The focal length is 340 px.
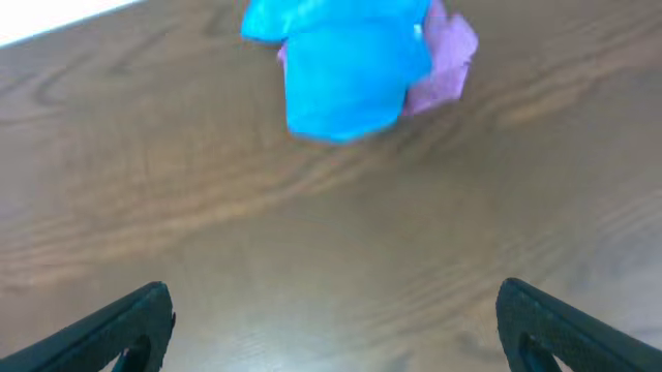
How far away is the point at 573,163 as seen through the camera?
0.344m

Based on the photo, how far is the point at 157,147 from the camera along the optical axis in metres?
0.399

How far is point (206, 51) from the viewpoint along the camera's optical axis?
1.410ft

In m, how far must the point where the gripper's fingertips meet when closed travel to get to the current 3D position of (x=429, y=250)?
0.264

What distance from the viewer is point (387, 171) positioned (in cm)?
36.2

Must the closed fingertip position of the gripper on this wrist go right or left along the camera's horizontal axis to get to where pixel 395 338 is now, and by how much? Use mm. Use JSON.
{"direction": "right", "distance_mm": 64}

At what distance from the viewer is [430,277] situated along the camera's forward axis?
329 millimetres

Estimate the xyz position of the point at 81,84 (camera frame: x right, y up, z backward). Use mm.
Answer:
(-324, 132, -436)

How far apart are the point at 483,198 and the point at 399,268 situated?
0.368 ft

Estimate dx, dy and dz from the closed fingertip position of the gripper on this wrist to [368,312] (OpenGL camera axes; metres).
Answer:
(0.040, -0.090, -0.231)

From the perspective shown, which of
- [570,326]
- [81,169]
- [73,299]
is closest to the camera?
[570,326]

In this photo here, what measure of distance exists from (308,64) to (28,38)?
1.373 feet

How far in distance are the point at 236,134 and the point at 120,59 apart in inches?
8.09

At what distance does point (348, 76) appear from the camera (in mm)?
355

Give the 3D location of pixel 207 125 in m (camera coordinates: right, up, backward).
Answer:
(-0.144, 0.071, -0.400)

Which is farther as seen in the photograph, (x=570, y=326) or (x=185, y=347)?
(x=185, y=347)

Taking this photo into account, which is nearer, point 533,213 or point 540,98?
point 533,213

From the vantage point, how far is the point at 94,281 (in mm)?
361

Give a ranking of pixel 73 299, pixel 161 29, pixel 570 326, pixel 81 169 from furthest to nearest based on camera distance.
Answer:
pixel 161 29
pixel 81 169
pixel 73 299
pixel 570 326

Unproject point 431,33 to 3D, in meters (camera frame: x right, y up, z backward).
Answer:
(0.103, 0.150, -0.331)

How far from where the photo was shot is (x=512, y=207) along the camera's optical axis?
33.9 cm

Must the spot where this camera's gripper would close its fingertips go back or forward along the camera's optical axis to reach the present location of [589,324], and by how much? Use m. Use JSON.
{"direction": "back", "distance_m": 0.030}

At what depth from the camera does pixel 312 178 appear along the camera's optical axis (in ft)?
1.210

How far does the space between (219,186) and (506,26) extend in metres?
0.386

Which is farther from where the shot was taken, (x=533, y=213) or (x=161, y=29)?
(x=161, y=29)

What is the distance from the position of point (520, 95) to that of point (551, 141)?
60 mm

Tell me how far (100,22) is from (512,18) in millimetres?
542
